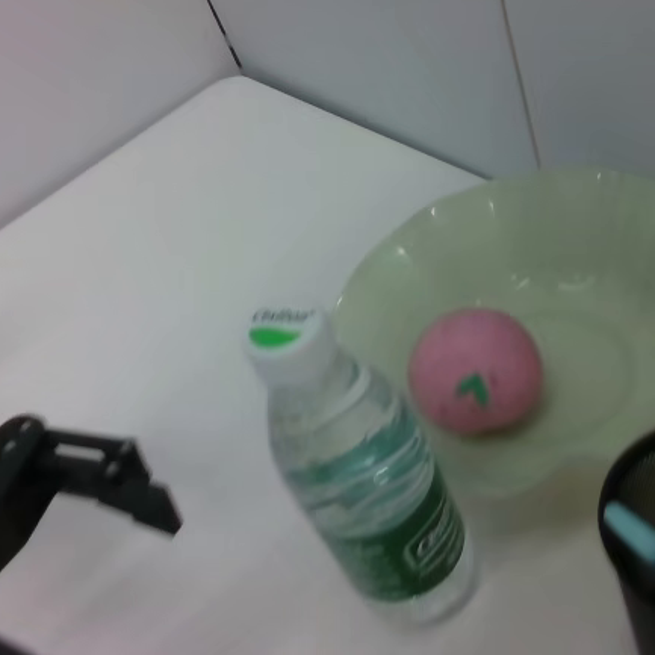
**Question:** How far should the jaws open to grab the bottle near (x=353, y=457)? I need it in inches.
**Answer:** around 2.2 in

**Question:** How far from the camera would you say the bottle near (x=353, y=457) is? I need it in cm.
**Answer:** around 34.1 cm

